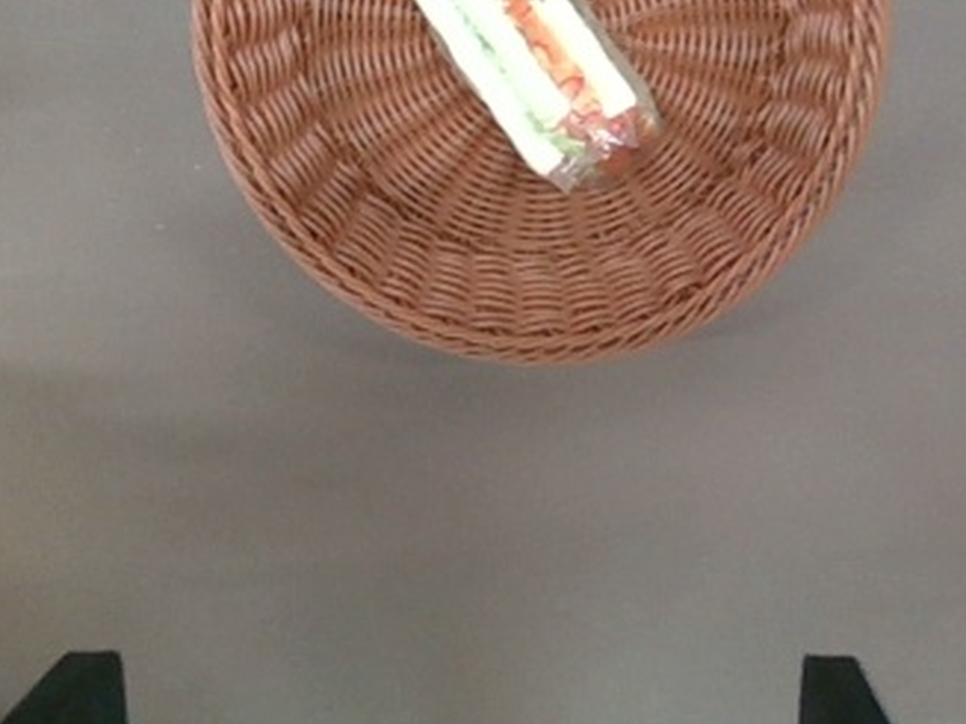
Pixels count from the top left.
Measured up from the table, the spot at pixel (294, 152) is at 0.031 m.
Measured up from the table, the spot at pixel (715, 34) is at 0.015 m.
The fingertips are 0.411 m off the table.
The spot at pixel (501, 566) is 0.000 m above the table.
